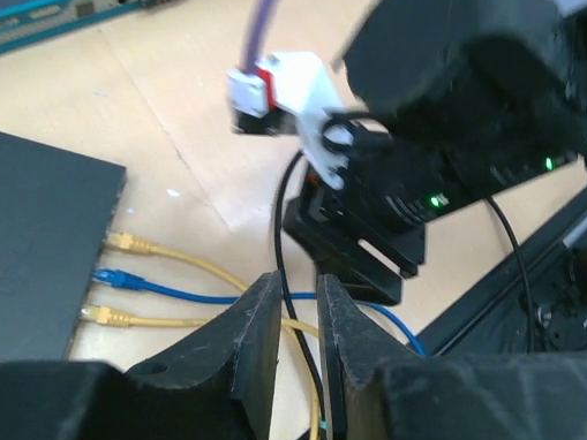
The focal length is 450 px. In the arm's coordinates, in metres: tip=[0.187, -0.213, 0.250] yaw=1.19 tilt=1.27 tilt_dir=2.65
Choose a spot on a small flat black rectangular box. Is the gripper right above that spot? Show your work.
Small flat black rectangular box: at (25, 243)
Going straight down, the gripper lands at: (209, 352)
Error right in the picture: about -0.137 m
Error up in the picture: about 0.067 m
Picture right, in the arm's axes = (cos(yaw), sin(yaw)) = (cos(1.19), sin(1.19)) = (0.372, 0.928)
Picture up, in the arm's axes = (-sin(yaw), cos(yaw)) = (-0.928, 0.372)
Move = error right * picture right + error up * picture up = -0.137 * (0.372, 0.928) + 0.067 * (-0.928, 0.372) = (-0.113, -0.102) m
New position = tip + move = (0.187, -0.213) + (-0.113, -0.102) = (0.074, -0.315) m
Length of the move = sqrt((-0.113)^2 + (-0.102)^2) = 0.152 m
Lined up (within 0.02 m)? 0.152 >= 0.02, so no
